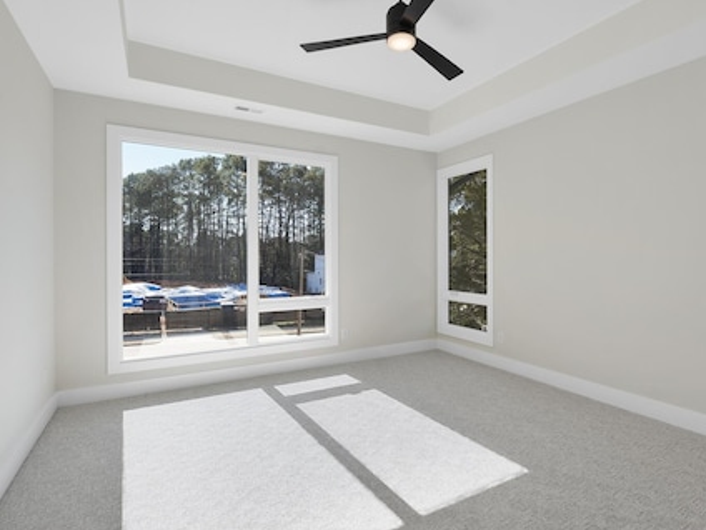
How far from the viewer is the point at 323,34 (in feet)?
10.2

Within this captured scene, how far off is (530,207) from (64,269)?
4.09 meters

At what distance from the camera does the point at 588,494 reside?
6.79ft

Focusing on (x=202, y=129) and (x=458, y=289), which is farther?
(x=458, y=289)

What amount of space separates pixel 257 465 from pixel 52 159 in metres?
2.83

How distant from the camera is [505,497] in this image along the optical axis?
2.08m

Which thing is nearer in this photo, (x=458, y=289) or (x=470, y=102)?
(x=470, y=102)

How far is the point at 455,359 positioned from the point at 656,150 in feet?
9.47

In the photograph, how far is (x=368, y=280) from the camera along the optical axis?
494cm

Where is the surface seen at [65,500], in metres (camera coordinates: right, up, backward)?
(-1.40, -1.16, -2.23)

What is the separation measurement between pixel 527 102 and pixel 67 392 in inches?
177

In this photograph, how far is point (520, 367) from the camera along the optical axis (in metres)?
4.13

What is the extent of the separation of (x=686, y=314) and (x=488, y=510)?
2052 millimetres

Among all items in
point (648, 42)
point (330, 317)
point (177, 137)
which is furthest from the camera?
point (330, 317)

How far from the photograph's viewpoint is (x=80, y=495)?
7.45ft

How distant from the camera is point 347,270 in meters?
4.80

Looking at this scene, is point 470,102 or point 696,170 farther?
point 470,102

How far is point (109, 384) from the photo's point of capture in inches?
148

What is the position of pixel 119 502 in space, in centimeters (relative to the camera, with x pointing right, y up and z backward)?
(-112, -115, -219)

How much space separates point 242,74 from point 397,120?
160 cm

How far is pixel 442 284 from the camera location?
531cm

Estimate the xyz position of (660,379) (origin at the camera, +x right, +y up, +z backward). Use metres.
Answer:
(2.27, -0.84, -2.96)

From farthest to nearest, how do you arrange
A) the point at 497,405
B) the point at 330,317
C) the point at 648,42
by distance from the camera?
the point at 330,317, the point at 497,405, the point at 648,42
